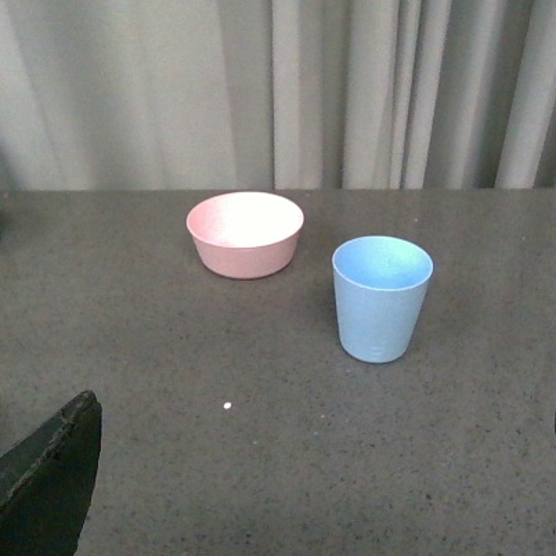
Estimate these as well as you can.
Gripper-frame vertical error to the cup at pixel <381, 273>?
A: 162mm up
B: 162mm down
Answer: B: 162mm down
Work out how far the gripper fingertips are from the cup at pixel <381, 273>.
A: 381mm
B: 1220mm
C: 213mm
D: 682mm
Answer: A: 381mm
